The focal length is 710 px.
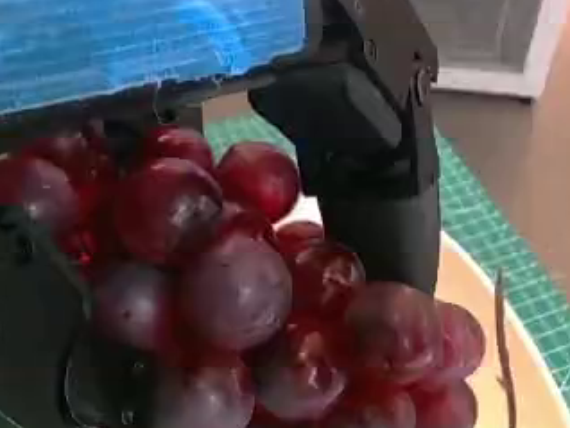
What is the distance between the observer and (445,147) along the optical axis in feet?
1.506

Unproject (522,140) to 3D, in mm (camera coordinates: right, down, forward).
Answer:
(566, -175, 1653)

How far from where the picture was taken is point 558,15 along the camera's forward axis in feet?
4.980

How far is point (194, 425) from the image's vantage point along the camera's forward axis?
0.362 ft

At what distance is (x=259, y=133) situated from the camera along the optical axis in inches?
18.68

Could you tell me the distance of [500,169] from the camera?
1.584 meters

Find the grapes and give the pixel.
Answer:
[273, 359]

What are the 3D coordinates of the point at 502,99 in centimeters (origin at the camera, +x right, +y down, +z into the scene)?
(55.5, -29.2, 176.6)

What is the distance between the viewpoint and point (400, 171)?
136 mm

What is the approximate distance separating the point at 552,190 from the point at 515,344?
4.401 ft

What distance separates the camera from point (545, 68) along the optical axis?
1.643 metres

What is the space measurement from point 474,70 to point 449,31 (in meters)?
0.131

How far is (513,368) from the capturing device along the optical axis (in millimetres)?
291
